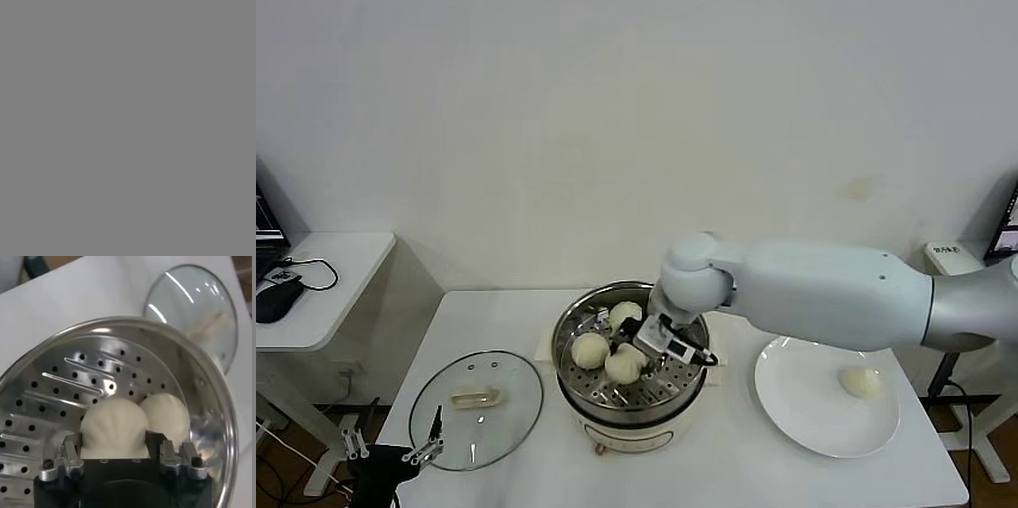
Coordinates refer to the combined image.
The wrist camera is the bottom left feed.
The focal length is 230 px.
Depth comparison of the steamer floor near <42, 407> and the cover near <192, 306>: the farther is the cover.
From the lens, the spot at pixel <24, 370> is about 23 cm away.
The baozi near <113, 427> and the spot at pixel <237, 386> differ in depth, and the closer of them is the baozi near <113, 427>.
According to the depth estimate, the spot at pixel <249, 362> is 65 cm from the camera.
